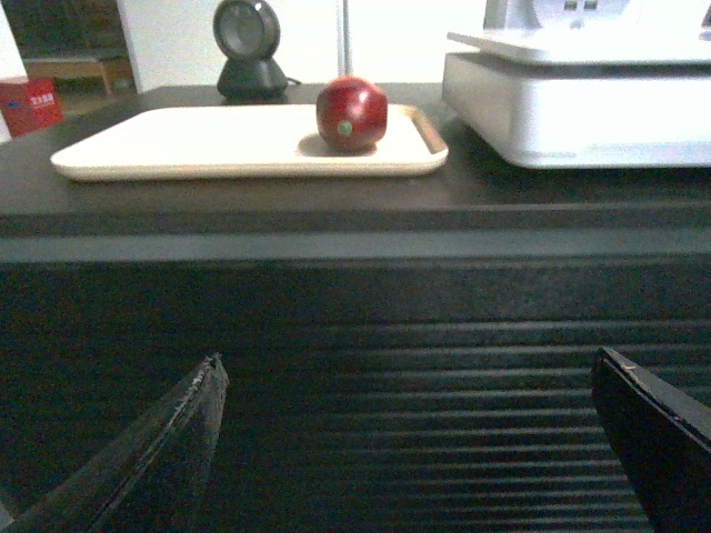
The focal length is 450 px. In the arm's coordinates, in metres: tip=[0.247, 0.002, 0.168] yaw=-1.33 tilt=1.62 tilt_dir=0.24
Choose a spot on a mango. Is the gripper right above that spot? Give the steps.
Mango: at (352, 114)
Going straight down, the gripper lands at: (398, 494)
Gap right in the picture ≈ -0.018 m
Gap up in the picture ≈ 0.292 m
Picture right, in the arm's axes = (cos(yaw), sin(yaw)) = (cos(-1.33), sin(-1.33)) = (0.238, -0.971)
Picture up, in the arm's axes = (-sin(yaw), cos(yaw)) = (0.971, 0.238)
Move = gap right · picture right + gap up · picture up = -0.018 · (0.238, -0.971) + 0.292 · (0.971, 0.238) = (0.279, 0.087) m
Target = tip + move = (0.247, 0.002) + (0.279, 0.087) = (0.526, 0.089) m
Distance to move = √(0.279² + 0.087²) = 0.292 m
Lined up (within 0.02 m)? 0.292 ≥ 0.02, so no
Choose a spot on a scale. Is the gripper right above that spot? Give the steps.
Scale: at (578, 106)
Going straight down, the gripper lands at: (398, 494)
Gap right in the picture ≈ 0.123 m
Gap up in the picture ≈ 0.216 m
Picture right, in the arm's axes = (cos(yaw), sin(yaw)) = (cos(-1.33), sin(-1.33)) = (0.238, -0.971)
Picture up, in the arm's axes = (-sin(yaw), cos(yaw)) = (0.971, 0.238)
Move = gap right · picture right + gap up · picture up = 0.123 · (0.238, -0.971) + 0.216 · (0.971, 0.238) = (0.239, -0.068) m
Target = tip + move = (0.247, 0.002) + (0.239, -0.068) = (0.486, -0.066) m
Distance to move = √(0.239² + (-0.068)²) = 0.248 m
Lined up (within 0.02 m)? 0.248 ≥ 0.02, so no
